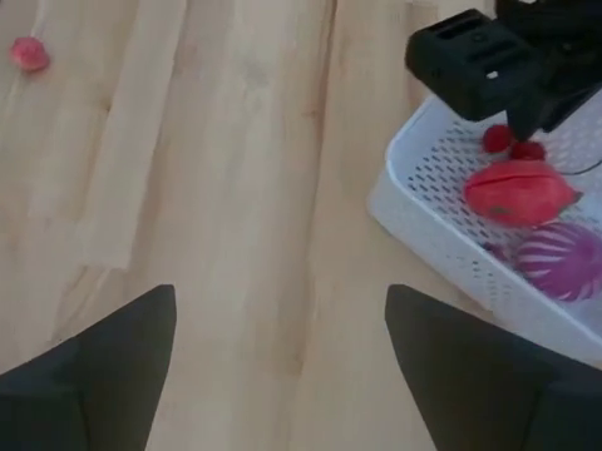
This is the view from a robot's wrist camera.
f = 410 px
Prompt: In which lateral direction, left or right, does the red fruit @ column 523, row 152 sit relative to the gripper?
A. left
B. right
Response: B.

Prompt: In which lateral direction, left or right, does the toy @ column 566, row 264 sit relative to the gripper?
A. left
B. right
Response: B.

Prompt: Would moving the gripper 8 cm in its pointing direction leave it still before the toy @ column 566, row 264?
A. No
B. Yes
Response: B.

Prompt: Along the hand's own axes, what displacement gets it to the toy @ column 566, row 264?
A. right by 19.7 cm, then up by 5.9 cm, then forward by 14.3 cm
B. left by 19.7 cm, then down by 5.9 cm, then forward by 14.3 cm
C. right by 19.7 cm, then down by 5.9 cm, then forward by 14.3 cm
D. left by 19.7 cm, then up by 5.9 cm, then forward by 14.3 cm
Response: C.

